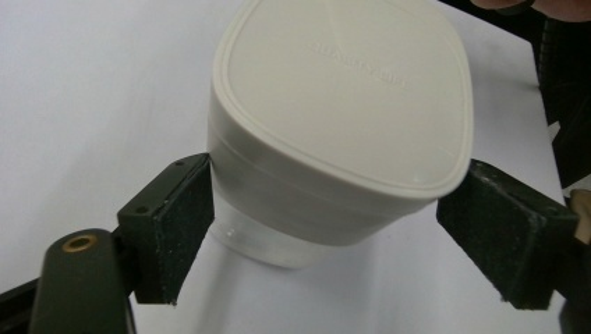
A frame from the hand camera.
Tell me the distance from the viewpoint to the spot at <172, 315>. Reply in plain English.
Somewhere near 145 mm.
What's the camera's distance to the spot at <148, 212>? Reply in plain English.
Looks like 67 mm.
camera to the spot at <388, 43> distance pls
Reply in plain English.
I'd say 110 mm.
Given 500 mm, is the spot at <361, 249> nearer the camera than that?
yes
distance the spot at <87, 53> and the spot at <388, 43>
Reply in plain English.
Looks like 193 mm.
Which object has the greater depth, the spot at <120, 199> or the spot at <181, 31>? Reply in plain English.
The spot at <181, 31>, by depth.
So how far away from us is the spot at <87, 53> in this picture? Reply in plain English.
It's roughly 196 mm from the lens.
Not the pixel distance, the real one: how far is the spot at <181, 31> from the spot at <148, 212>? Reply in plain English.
About 200 mm.
